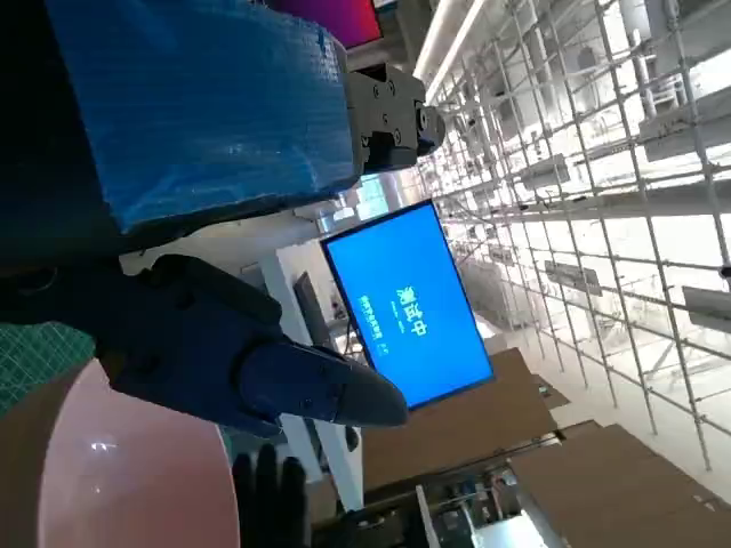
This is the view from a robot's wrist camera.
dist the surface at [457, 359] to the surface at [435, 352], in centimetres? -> Estimated: 6.9 cm.
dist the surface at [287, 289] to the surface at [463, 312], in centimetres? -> Estimated: 54.5 cm.
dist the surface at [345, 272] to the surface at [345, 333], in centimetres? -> Estimated: 25.8 cm.
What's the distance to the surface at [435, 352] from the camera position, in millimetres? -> Looks like 1324 mm.
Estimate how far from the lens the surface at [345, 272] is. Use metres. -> Somewhere near 1.288 m.
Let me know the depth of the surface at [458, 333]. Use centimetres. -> About 132.8 cm.
